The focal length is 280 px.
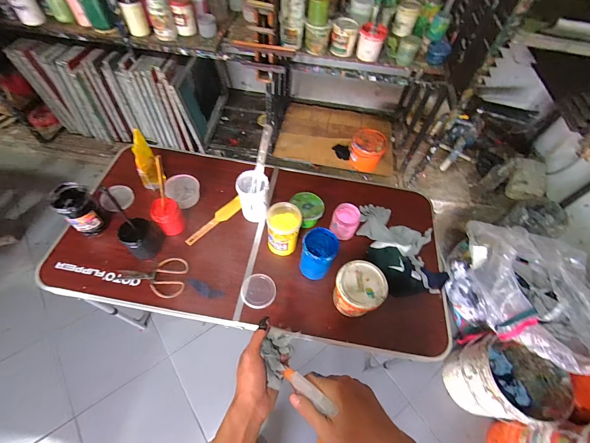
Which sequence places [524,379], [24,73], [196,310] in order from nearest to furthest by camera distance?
[196,310] < [524,379] < [24,73]

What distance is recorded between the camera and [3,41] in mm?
1462

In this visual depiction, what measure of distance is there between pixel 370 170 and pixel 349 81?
0.76m

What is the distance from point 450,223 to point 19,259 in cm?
256.8

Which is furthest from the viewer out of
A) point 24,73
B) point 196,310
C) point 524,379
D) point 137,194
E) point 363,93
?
point 363,93

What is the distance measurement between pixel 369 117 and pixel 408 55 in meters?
0.88

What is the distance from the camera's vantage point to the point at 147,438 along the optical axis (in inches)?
46.18

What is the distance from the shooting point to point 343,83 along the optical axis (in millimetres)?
2094

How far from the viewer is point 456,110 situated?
4.030ft

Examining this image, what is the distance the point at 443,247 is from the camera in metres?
1.86

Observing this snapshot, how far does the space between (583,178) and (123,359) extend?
249.6 centimetres

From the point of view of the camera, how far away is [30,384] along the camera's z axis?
3.835ft

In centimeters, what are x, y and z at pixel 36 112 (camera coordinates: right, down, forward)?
(-172.2, -72.8, 186.6)

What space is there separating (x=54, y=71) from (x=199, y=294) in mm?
1586

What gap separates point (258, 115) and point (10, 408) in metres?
2.09

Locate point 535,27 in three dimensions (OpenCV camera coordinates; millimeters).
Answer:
(799, -647, 933)

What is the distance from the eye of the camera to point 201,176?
1026 mm

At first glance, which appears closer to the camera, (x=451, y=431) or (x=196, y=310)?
(x=196, y=310)

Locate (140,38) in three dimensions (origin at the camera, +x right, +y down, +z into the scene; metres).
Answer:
(-0.770, -0.912, 1.398)

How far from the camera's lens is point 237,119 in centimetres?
213.3

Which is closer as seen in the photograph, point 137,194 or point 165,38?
point 137,194

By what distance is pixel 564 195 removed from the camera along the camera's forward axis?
1.65 m

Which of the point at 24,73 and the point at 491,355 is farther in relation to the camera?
the point at 24,73
